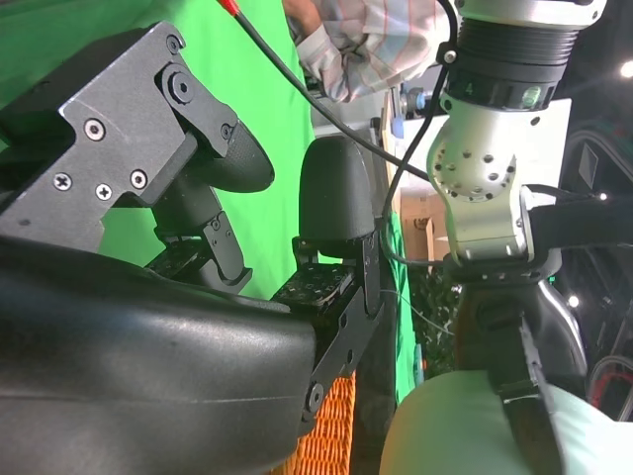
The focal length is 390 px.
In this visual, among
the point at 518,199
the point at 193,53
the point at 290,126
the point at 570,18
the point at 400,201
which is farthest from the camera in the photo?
the point at 400,201

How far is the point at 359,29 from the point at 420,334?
3.053m

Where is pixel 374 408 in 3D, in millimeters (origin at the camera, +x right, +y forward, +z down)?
(121, 859, 385)

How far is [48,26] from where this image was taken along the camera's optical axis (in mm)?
212

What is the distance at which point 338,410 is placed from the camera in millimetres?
468

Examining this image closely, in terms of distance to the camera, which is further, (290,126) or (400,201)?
(400,201)

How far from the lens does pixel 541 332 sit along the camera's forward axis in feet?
0.879

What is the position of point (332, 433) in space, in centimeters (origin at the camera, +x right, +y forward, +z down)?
(1.4, 44.6, 23.0)

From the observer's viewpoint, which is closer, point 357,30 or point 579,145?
point 357,30

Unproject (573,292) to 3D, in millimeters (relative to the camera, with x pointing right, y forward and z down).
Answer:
(2758, 4161, 612)

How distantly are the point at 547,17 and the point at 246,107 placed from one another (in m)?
0.313

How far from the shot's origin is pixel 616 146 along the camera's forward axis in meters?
3.313

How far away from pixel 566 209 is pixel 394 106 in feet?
6.452

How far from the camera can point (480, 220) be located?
0.874ft

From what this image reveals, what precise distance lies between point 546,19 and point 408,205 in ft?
7.134

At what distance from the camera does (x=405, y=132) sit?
218.8 cm

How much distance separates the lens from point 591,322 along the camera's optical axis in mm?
3919

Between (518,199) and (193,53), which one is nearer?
(518,199)

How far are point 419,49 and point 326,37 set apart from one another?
8.02 inches

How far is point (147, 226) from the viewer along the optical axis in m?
0.273

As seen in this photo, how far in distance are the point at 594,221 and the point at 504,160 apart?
0.077 meters

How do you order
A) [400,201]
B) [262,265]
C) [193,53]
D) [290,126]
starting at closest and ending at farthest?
[193,53], [262,265], [290,126], [400,201]

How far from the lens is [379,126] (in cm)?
189.4
